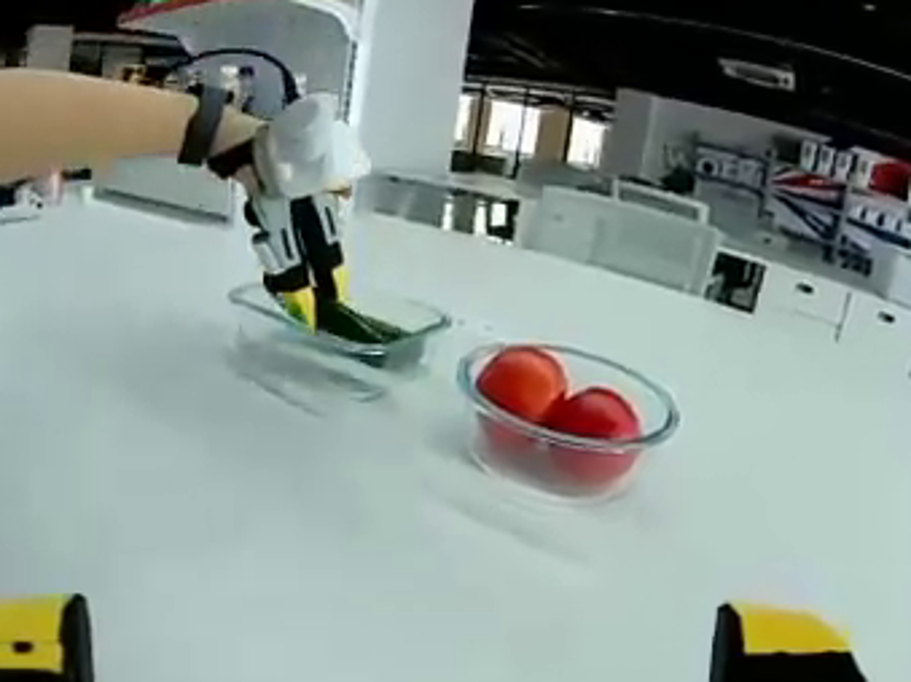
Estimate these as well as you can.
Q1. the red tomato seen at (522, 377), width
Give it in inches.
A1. About 2.2 in

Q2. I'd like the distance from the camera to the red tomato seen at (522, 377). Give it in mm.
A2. About 406 mm

